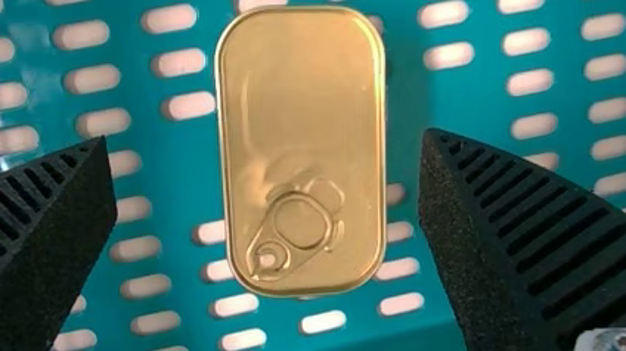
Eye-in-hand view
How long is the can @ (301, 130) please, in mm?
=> 102 millimeters
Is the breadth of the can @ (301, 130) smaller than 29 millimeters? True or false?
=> False
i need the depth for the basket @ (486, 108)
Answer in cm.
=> 25.6 centimeters
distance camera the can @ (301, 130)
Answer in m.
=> 0.195 meters
